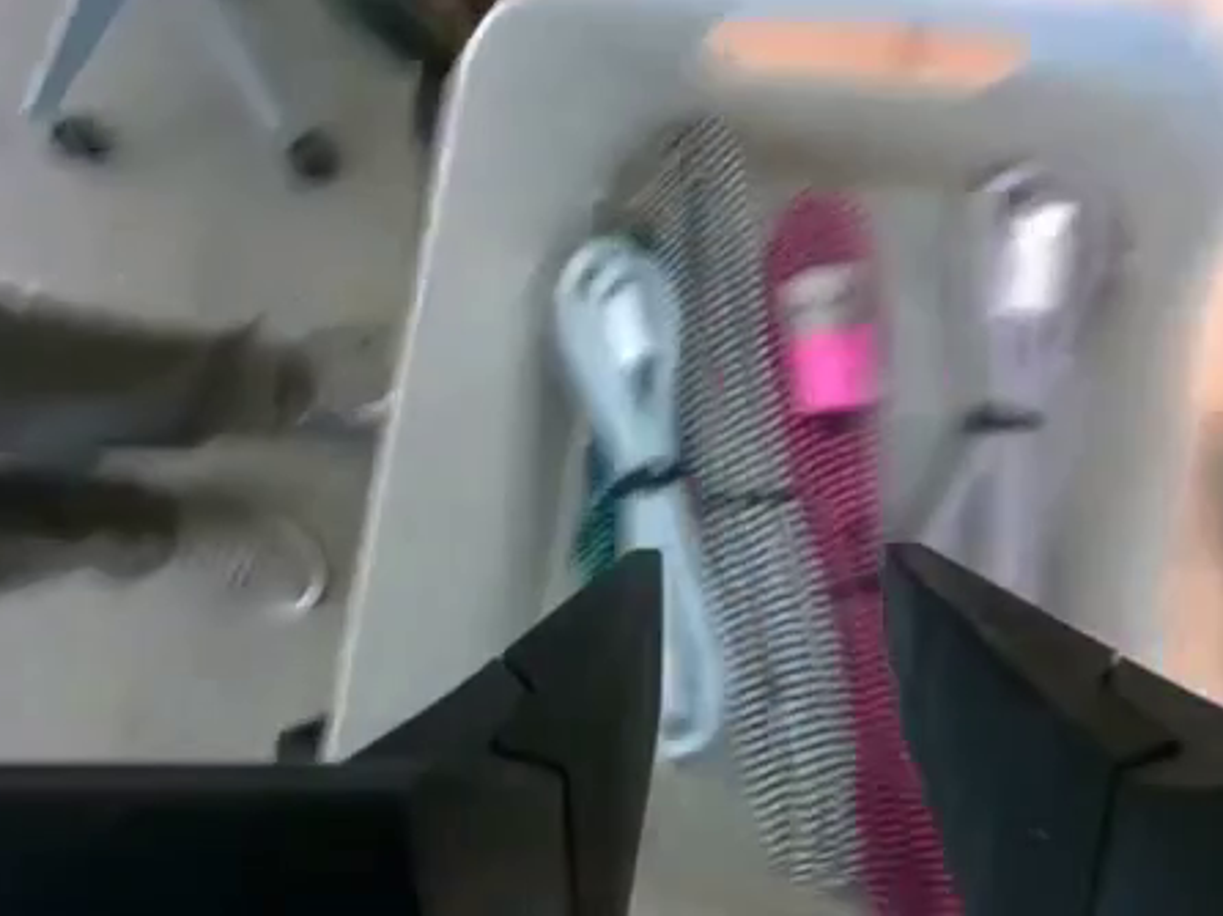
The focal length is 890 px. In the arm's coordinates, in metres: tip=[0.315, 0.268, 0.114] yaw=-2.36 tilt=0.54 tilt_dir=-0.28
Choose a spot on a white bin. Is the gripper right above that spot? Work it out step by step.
White bin: pixel (1128, 108)
Where the gripper would land: (844, 559)
Offset right in the image ≈ 0.054 m
Offset up in the image ≈ 0.080 m
Image right, in the arm's axes = (cos(yaw), sin(yaw)) = (cos(-2.36), sin(-2.36)) = (-0.710, -0.704)
Image up, in the arm's axes = (-sin(yaw), cos(yaw)) = (0.704, -0.710)
Move = offset right × image right + offset up × image up = 0.054 × (-0.710, -0.704) + 0.080 × (0.704, -0.710) = (0.018, -0.095) m
Target = tip + move = (0.315, 0.268) + (0.018, -0.095) = (0.333, 0.173) m
Length of the move = √(0.018² + (-0.095)²) = 0.097 m
Lined up (within 0.02 m)? 0.097 ≥ 0.02, so no
